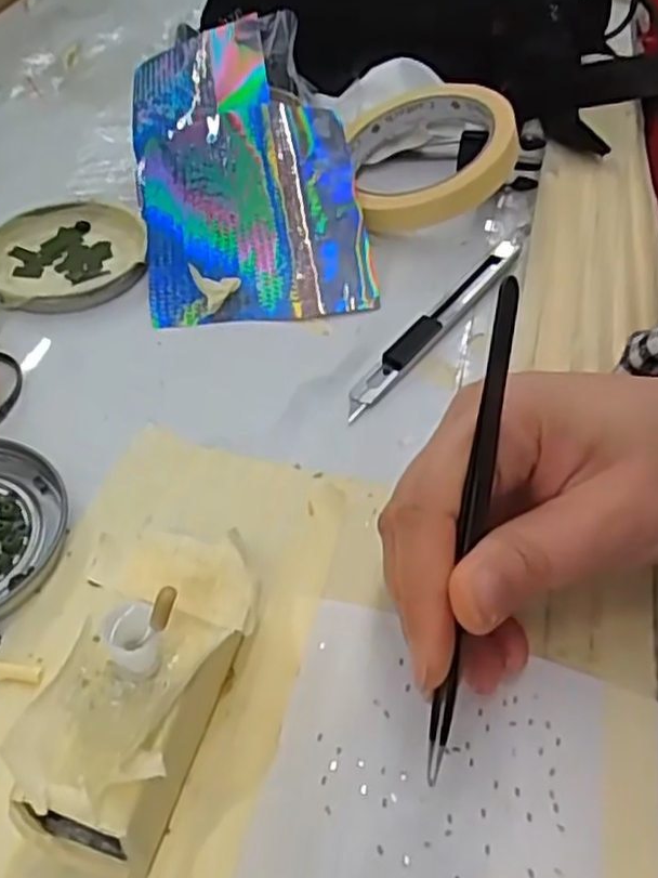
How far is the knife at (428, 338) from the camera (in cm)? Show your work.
Edge pixels: (348, 411), (519, 243)
True size across the view ≈ 10.4 cm
Size in pixels = √((519 − 348)² + (411 − 243)²) = 240 px
Focal length ≈ 790 px
Distance = focal length × true size ÷ size in pixels = 790 × 10.4 ÷ 240 = 34.2 cm
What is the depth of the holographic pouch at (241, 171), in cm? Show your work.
Edge pixels: (239, 18), (279, 321)
True size across the view ≈ 15.2 cm
Size in pixels = √((279 − 239)² + (321 − 18)²) = 306 px
Distance = focal length × true size ÷ size in pixels = 790 × 15.2 ÷ 306 = 39.2 cm
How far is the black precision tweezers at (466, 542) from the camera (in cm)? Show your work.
Edge pixels: (515, 276), (426, 775)
True size across the view ≈ 13.6 cm
Size in pixels = √((515 − 426)² + (775 − 276)²) = 507 px
Distance = focal length × true size ÷ size in pixels = 790 × 13.6 ÷ 507 = 21.2 cm
